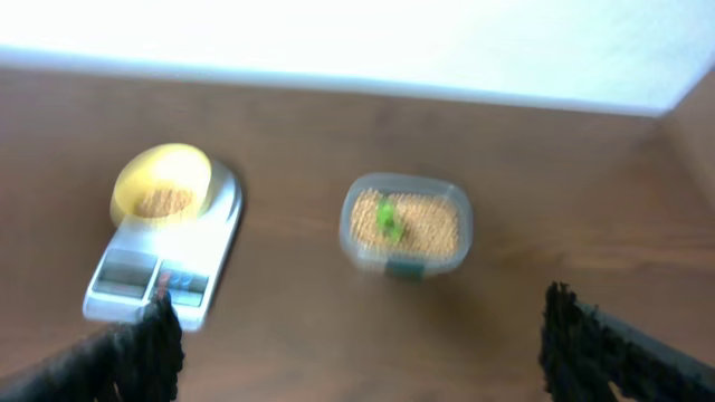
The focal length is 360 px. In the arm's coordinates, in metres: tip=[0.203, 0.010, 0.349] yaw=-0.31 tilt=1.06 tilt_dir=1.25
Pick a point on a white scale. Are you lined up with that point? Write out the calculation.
White scale: pixel (177, 255)
Where the gripper would land, going straight down: below the picture
Error right in the picture ≈ -0.226 m
Error up in the picture ≈ 0.188 m
Picture right, in the arm's axes = (cos(yaw), sin(yaw)) = (cos(-0.31), sin(-0.31)) = (0.952, -0.305)
Picture up, in the arm's axes = (-sin(yaw), cos(yaw)) = (0.305, 0.952)
Move = error right × picture right + error up × picture up = -0.226 × (0.952, -0.305) + 0.188 × (0.305, 0.952) = (-0.158, 0.248) m
Goal = tip + move = (0.203, 0.010) + (-0.158, 0.248) = (0.045, 0.258) m
Length of the move = √((-0.158)² + 0.248²) = 0.294 m
Lined up (within 0.02 m)? 0.294 ≥ 0.02, so no
